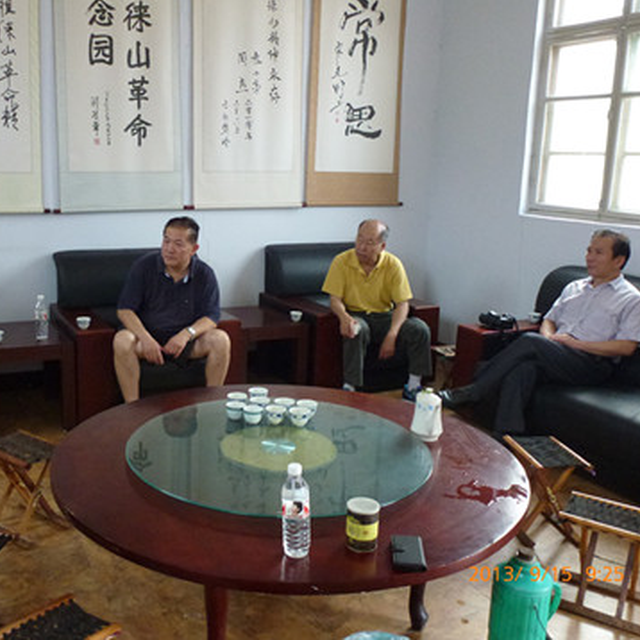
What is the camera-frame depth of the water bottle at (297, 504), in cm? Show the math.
Edge pixels: (294, 462), (297, 559)
Actual size parallel to the image plane: about 23.2 cm
Apparent size = sqrt((297 - 294)^2 + (559 - 462)^2) = 97 px
Focal length: about 700 px
Depth = focal length * actual size / apparent size = 700 * 23.2 / 97 = 167.4 cm
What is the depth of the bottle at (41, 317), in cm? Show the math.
Edge pixels: (41, 294), (41, 341)
Actual size parallel to the image plane: about 25.3 cm
Apparent size = 341 - 294 = 47 px
Depth = focal length * actual size / apparent size = 700 * 25.3 / 47 = 376.8 cm
